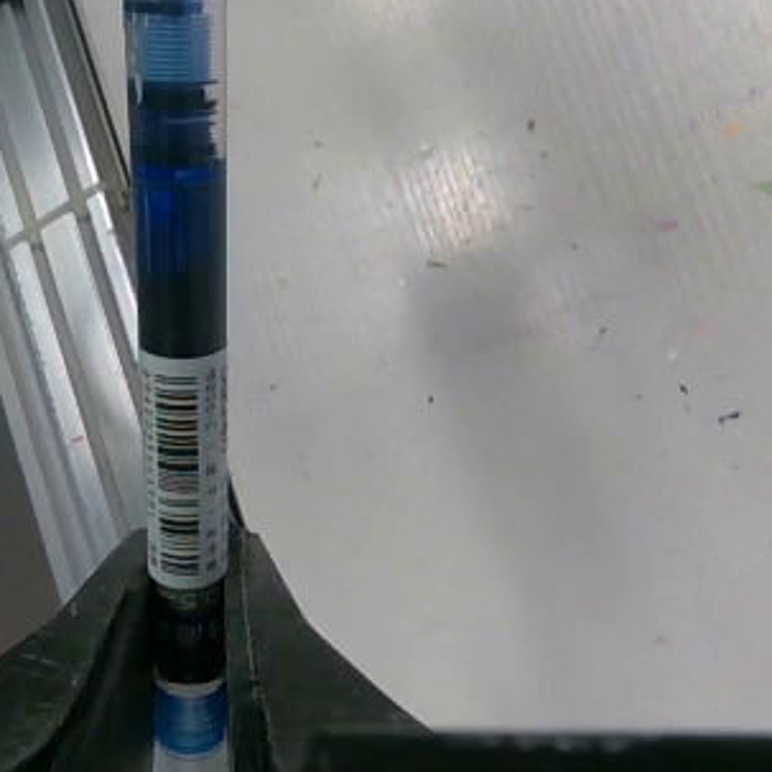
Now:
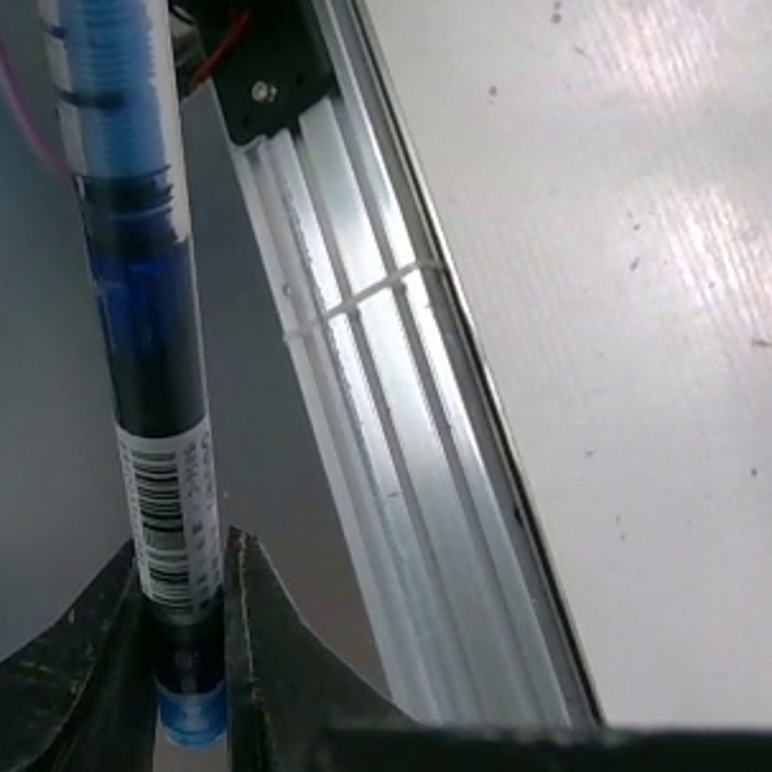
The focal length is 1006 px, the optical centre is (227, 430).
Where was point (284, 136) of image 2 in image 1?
out of view
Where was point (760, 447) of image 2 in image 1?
[436, 373]
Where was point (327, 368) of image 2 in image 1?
[8, 303]
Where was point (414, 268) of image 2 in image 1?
[97, 191]
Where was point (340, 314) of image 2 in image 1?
[21, 243]
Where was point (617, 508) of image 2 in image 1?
[301, 444]
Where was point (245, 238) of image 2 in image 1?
out of view
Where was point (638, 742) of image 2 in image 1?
on the gripper
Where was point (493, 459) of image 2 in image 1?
hidden
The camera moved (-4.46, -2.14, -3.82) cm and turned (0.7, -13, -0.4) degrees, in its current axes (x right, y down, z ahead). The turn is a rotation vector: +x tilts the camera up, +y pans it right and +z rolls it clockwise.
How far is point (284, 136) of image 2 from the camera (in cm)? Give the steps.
Same point in image 1: out of view, so can't triangulate
Depth by eye ≈ 52.9 cm
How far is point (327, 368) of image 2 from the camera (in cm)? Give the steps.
Same point in image 1: (8, 303)
Lens distortion: small
Corrected for the turn = (8, 303) rotated by (-0.7, 13, 0.4) degrees = (241, 318)
Disparity in x = 241 − 327 = -86 px
Pixels from centre = 241 − 227 = 14 px
Depth = (focal length × move right − pixels from centre × move ahead) ÷ disparity = (1006 × (-4.46) − 14 × (-3.82)) ÷ (-86) = (-4486.76 − (-53.48)) ÷ (-86) = -4433.28 ÷ (-86) = 51.5 cm
